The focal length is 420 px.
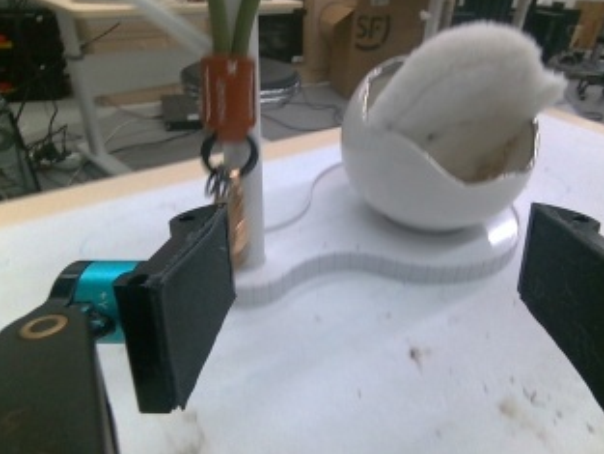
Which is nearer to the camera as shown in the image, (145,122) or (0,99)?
(0,99)

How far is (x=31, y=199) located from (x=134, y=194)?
80 mm

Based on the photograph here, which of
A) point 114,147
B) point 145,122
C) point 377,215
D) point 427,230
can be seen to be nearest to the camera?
point 427,230

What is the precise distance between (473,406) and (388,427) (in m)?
0.045

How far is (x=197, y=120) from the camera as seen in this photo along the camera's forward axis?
200.3 centimetres

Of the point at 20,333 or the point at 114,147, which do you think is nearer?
the point at 20,333

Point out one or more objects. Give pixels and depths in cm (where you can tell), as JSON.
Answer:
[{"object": "keyring", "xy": [230, 192]}, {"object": "cardboard box", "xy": [369, 39], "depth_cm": 230.3}, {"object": "white egg-shaped bowl", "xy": [433, 172], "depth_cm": 23.9}]

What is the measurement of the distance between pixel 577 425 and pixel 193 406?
180 millimetres

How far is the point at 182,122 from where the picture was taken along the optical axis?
1999mm

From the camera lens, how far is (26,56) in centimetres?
200.7

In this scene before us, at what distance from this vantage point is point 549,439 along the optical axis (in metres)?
0.182

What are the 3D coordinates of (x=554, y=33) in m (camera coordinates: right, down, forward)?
(2.098, -1.605, 3.268)

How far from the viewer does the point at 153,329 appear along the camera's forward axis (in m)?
0.073

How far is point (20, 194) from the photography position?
4.516 ft

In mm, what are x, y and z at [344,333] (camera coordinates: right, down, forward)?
(24, 59, 233)

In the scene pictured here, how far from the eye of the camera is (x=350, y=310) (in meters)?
0.248

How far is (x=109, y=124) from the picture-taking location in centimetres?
199.4

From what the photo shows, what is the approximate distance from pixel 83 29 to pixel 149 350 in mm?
1718
